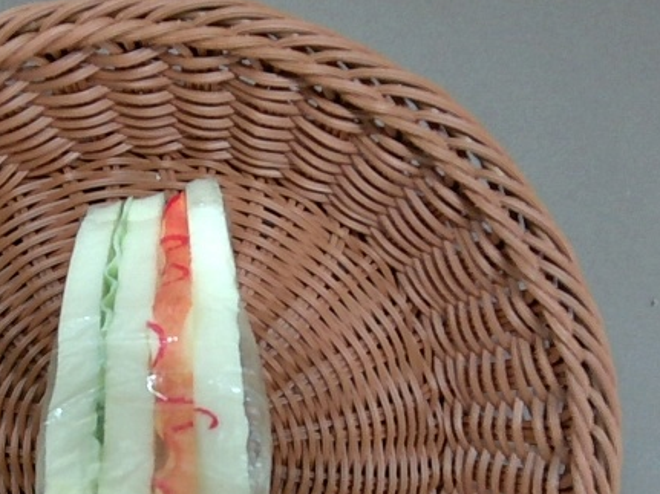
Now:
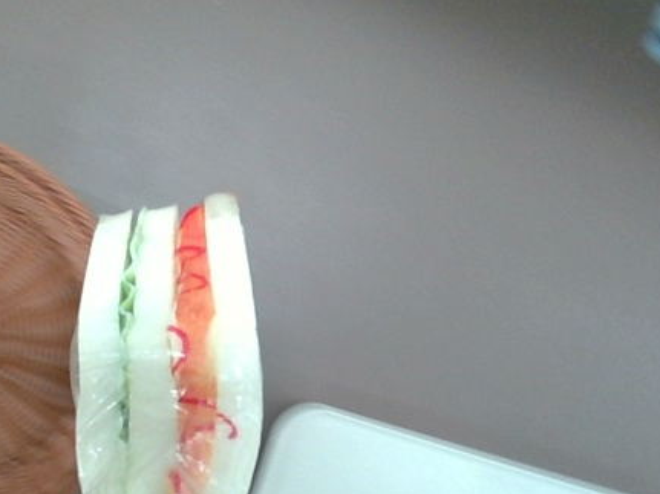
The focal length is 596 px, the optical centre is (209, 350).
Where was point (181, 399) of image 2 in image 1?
moved
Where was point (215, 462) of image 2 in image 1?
moved
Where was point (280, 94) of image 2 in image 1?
out of view
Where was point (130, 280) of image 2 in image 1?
moved
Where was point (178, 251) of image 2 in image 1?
moved
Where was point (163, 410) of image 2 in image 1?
moved
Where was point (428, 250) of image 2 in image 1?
out of view
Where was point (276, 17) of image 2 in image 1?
out of view
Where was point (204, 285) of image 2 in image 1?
moved
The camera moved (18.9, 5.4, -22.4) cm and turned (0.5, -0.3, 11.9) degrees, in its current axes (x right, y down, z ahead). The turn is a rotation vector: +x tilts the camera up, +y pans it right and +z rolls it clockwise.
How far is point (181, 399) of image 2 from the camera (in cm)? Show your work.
In image 1: it moved, so can't triangulate
Estimated depth ≈ 14.5 cm
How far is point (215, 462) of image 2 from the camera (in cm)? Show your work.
In image 1: it moved, so can't triangulate
Estimated depth ≈ 13.9 cm
